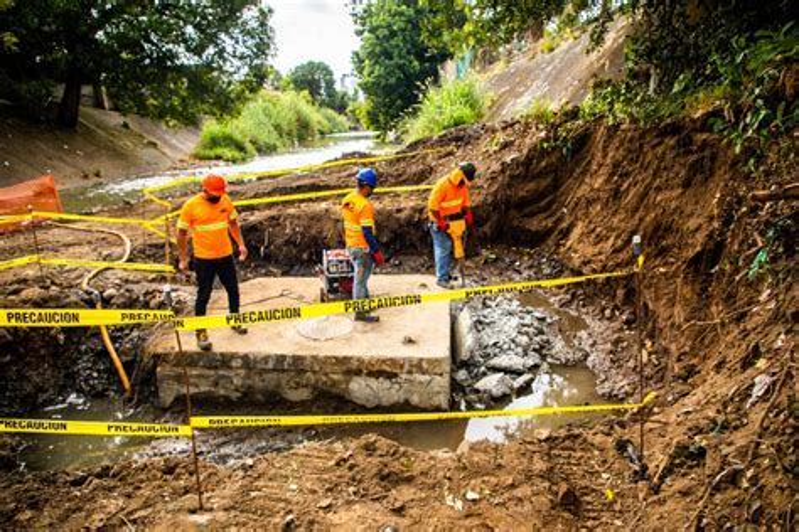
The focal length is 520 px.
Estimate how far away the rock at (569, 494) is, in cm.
354.1
